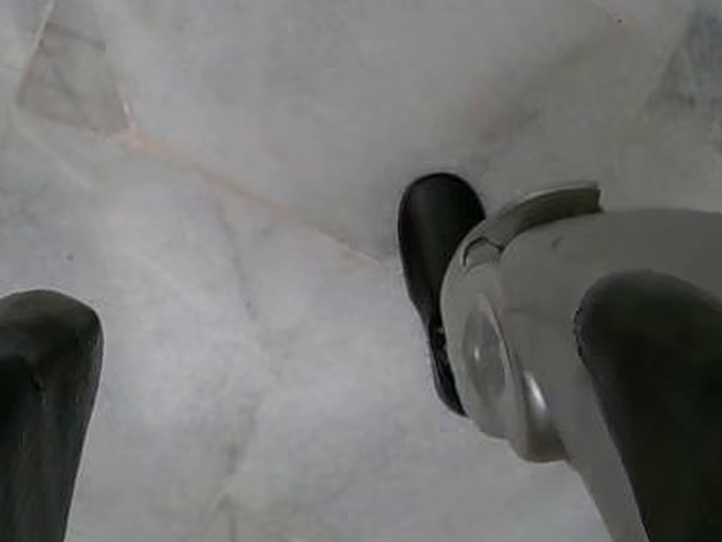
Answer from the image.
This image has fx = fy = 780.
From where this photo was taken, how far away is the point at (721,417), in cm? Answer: about 7.6 centimeters
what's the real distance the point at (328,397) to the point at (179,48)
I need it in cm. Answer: about 29.7 centimeters
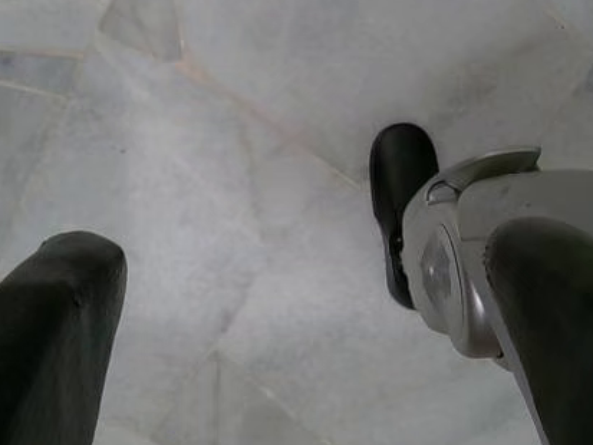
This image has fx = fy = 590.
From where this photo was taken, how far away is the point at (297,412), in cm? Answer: about 64.3 centimeters
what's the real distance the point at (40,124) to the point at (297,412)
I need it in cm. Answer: about 41.6 centimeters
